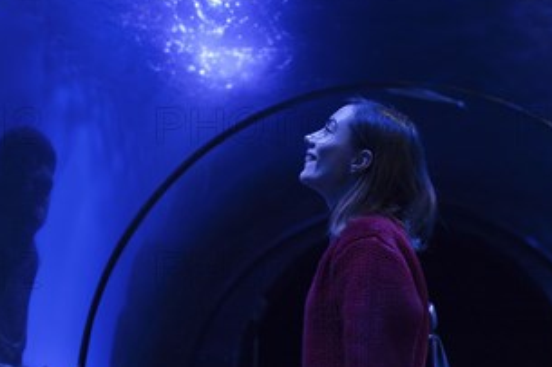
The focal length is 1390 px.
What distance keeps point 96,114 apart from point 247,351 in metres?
6.09

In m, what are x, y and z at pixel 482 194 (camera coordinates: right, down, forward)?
(2.41, 0.13, 16.09)

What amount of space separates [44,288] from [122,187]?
140cm

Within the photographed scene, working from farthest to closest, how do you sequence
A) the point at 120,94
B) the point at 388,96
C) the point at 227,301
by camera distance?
1. the point at 227,301
2. the point at 388,96
3. the point at 120,94

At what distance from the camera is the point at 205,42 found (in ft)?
37.9

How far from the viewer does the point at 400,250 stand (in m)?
4.15

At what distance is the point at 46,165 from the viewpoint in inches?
435

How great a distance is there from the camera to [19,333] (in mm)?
11203

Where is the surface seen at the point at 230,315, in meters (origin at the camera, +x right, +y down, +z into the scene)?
(-0.54, 1.58, 16.64)

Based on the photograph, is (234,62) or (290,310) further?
(290,310)

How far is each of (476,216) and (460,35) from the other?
4.55 m

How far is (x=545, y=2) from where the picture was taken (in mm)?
11176

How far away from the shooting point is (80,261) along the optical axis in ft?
40.8

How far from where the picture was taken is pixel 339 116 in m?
4.48

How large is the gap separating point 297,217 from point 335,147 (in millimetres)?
12038

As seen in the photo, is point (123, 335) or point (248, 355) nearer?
point (123, 335)

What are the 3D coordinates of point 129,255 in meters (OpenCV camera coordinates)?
(-1.43, 0.71, 13.59)

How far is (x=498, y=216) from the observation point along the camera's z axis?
1635 cm

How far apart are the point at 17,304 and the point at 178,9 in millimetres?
2656

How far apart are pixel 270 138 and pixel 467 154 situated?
2.37 metres

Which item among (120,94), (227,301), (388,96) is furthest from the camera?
(227,301)

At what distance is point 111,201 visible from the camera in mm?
12644
